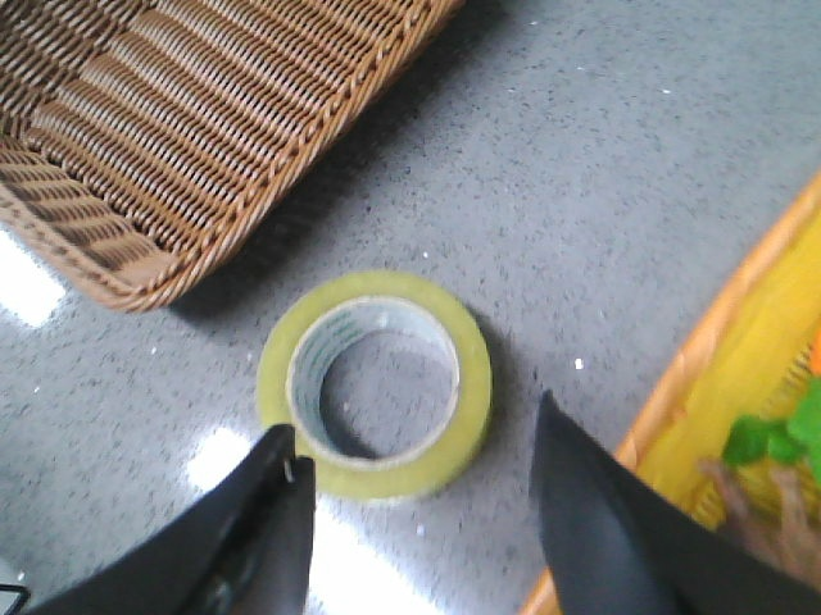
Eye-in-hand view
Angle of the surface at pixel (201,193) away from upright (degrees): 87
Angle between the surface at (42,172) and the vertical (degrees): 30
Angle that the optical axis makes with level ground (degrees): 71
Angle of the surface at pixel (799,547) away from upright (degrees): 85
